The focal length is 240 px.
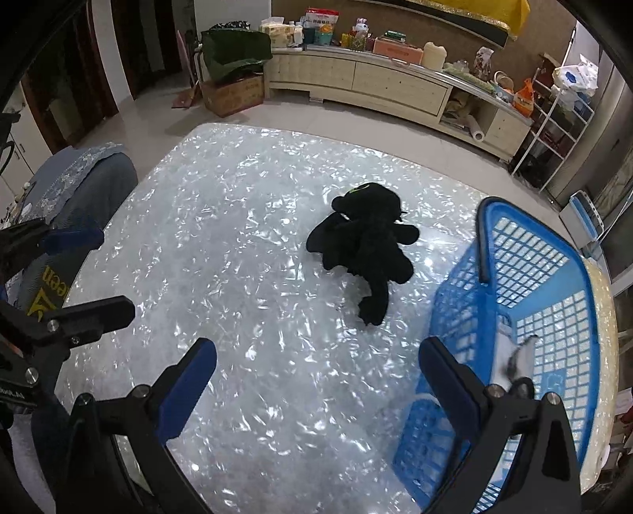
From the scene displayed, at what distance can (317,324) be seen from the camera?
238 mm

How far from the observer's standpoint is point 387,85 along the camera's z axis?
41.40 inches

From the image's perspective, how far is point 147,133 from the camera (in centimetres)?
115.6

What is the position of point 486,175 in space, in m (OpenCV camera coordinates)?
(0.983, -0.549, 1.094)

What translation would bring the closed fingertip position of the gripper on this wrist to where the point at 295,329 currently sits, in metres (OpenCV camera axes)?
(-0.024, 0.024, 0.105)

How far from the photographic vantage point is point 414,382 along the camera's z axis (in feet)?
0.698

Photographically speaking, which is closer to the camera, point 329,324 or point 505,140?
point 329,324

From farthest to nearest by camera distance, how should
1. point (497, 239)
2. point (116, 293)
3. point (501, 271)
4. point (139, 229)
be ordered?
point (139, 229)
point (116, 293)
point (501, 271)
point (497, 239)

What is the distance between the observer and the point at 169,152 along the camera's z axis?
1.191ft

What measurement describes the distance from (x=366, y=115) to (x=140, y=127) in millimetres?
1633

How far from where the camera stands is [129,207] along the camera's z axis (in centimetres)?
29.9

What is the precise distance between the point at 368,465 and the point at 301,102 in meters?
1.667

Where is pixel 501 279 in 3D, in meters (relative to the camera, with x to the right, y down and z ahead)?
(0.202, 0.012, 0.214)

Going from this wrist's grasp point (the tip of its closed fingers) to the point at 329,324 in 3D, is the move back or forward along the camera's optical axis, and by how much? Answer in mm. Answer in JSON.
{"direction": "forward", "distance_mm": 110}

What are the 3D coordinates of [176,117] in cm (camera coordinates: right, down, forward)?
(-98.9, -105.2, 122.4)

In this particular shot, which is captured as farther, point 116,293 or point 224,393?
point 116,293

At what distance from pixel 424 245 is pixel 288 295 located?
182mm

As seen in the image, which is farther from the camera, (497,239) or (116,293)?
(116,293)

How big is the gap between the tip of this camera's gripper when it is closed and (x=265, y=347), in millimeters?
116

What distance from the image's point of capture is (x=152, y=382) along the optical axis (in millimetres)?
193

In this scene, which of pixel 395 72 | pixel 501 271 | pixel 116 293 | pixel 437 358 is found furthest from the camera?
pixel 395 72

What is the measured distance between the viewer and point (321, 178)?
335 millimetres

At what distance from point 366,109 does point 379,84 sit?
0.223m

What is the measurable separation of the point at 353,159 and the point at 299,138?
0.349 ft

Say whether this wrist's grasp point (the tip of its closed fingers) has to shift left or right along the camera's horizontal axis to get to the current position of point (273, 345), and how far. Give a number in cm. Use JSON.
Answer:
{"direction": "left", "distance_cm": 4.5}

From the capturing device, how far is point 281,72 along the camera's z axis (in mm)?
1109

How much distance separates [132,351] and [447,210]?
0.464m
